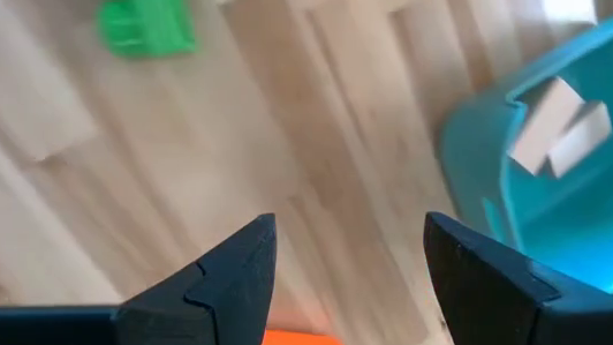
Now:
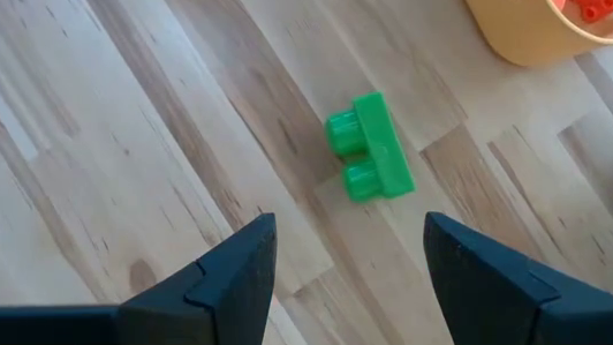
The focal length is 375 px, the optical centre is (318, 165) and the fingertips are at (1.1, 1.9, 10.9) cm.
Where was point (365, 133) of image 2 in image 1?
out of view
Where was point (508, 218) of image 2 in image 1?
[317, 105]
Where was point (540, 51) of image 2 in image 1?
out of view
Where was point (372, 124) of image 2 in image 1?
out of view
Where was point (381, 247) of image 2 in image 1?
[160, 116]
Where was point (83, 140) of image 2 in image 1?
out of view
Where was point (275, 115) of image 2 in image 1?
out of view
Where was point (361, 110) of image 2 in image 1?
out of view
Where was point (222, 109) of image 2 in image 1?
out of view
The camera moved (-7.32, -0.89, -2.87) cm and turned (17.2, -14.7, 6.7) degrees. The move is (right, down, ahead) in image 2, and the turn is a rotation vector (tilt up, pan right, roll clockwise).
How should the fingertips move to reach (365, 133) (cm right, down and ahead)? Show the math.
Match in image 1: out of view, so can't triangulate
Estimated depth ~ 22.5 cm
Right of the camera = (x - centre x) * depth / focal length = (365 - 318) * 22.5 / 375 = 2.8 cm
Down from the camera = (y - centre y) * depth / focal length = (133 - 165) * 22.5 / 375 = -1.9 cm
From the fingertips = (right, down, depth) - fingertips = (2.8, -1.9, 22.5) - (1.1, 1.9, 10.9) = (1.7, -3.8, 11.6) cm
Between the fingers? no
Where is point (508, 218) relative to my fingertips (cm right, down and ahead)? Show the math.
Match in image 1: (317, 105)
Lens distortion: small
Without the rotation = (317, 105) rotated by (-17.2, 14.7, -6.7) degrees = (415, 213)
Shift in x = 415 - 508 = -93 px
Pixels from centre = 415 - 318 = 97 px
Depth = (focal length * move right - pixels from centre * move ahead) / shift = (375 * (-7.32) - 97 * (-2.87)) / (-93) = (-2745 - (-278.39)) / (-93) = -2466.61 / (-93) = 26.5 cm
Right of the camera ~ 13.6 cm
Down from the camera ~ 3.8 cm
From the fingertips = (right, down, depth) - fingertips = (13.6, 3.8, 26.5) - (1.1, 1.9, 10.9) = (12.5, 1.9, 15.6) cm
Between the fingers? no
